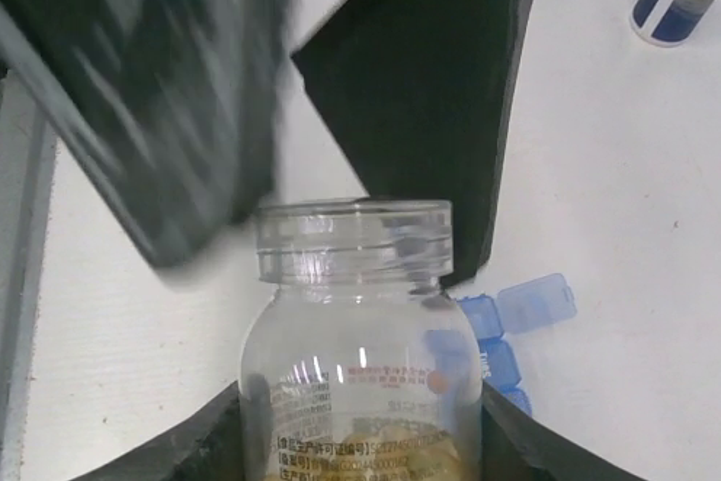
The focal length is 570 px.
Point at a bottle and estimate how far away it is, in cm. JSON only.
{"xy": [361, 380], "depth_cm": 9.8}
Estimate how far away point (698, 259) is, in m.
0.378
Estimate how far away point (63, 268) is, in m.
0.330
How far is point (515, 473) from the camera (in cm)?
9.3
